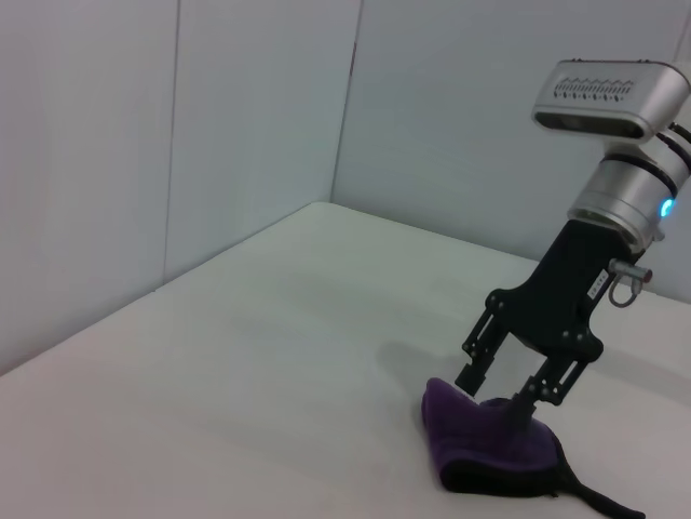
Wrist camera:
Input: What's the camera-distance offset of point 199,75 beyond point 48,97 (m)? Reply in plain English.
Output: Point 199,75 sits 0.145 meters further back.
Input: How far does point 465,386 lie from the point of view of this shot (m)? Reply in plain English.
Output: I'd estimate 0.501 meters.
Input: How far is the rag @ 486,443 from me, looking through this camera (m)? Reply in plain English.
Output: Around 0.475 meters.
